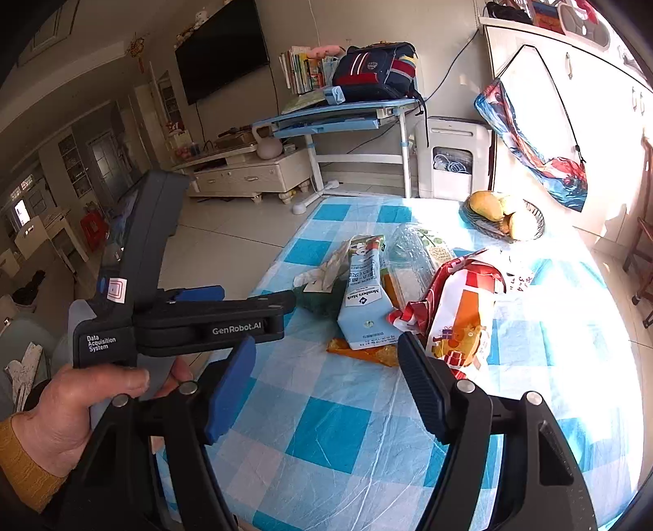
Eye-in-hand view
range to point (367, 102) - 80.0 centimetres.
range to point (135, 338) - 9.5 centimetres.
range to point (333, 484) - 13.3 centimetres.
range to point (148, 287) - 10.7 centimetres.
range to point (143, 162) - 340.4 centimetres.
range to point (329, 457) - 15.1 centimetres.
